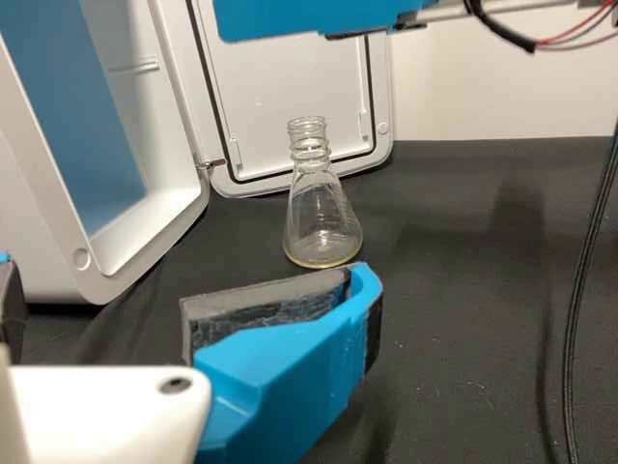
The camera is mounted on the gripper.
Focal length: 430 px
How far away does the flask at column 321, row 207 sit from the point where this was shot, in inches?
Around 15.6 in.
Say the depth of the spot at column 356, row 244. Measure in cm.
Around 41.8 cm.
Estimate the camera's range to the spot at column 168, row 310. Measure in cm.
Around 38.2 cm.
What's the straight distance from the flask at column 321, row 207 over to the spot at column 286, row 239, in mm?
Around 52 mm.
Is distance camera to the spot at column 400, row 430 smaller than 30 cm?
Yes.
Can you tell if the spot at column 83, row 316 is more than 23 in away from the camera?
No.
